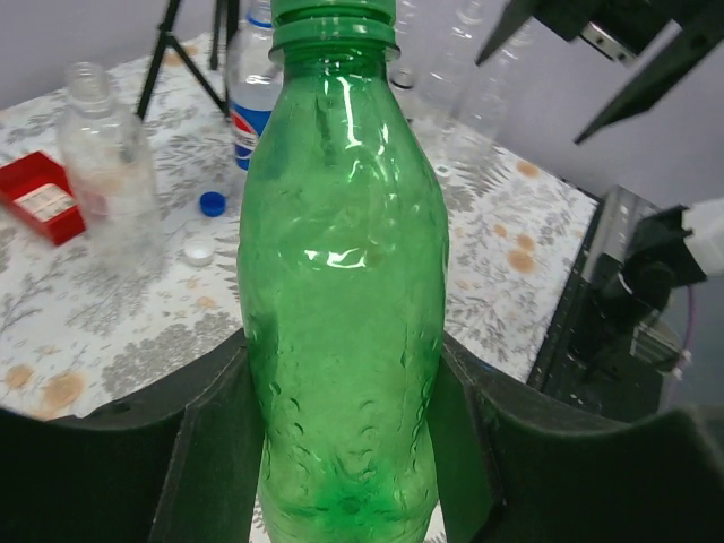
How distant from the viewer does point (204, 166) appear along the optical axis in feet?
1.861

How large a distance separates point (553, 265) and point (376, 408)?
575 millimetres

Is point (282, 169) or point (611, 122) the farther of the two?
point (611, 122)

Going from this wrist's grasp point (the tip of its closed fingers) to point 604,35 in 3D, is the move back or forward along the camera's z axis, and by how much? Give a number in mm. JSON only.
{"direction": "forward", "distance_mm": 172}

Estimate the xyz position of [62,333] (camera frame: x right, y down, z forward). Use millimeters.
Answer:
(-266, 53, 402)

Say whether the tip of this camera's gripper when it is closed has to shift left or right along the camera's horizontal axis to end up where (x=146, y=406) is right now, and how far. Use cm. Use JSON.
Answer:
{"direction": "left", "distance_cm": 3.4}

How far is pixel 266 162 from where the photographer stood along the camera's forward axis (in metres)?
0.101

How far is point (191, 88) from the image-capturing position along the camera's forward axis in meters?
0.657

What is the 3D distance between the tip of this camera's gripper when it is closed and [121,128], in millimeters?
285

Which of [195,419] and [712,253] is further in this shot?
[712,253]

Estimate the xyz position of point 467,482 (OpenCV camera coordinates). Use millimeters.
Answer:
(23, 41, 87)

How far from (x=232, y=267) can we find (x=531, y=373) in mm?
355

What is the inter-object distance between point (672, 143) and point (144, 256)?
76.5cm

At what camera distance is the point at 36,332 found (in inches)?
15.63

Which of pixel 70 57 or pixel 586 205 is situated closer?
pixel 70 57

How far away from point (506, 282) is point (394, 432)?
500mm

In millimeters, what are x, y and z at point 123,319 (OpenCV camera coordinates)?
(-220, 42, 423)

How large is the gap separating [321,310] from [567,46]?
2.456 feet

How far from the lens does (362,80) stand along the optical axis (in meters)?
0.101

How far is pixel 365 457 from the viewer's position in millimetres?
106

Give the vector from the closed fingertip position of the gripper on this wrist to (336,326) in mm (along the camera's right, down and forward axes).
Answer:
(-2, -7, -51)

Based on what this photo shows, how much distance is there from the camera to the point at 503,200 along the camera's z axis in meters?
0.667

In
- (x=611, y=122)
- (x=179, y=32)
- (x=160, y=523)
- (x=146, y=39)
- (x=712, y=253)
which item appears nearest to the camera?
(x=160, y=523)

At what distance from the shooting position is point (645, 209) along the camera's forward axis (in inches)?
29.07

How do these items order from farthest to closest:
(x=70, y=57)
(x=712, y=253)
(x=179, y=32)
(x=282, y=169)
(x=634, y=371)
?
1. (x=179, y=32)
2. (x=70, y=57)
3. (x=634, y=371)
4. (x=712, y=253)
5. (x=282, y=169)

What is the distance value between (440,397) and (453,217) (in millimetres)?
531

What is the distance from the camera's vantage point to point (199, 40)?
2.436 ft
